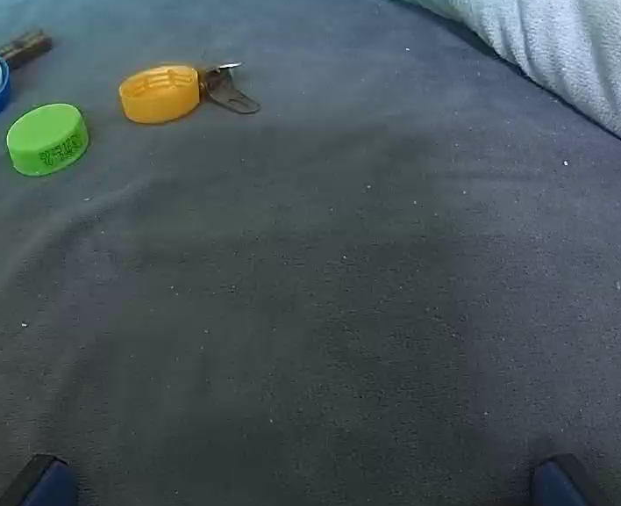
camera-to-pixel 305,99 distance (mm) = 206
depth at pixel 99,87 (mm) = 219
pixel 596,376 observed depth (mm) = 121
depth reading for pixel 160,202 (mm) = 165
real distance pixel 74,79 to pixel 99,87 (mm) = 19
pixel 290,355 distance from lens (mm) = 127
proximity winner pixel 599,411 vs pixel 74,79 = pixel 599,411
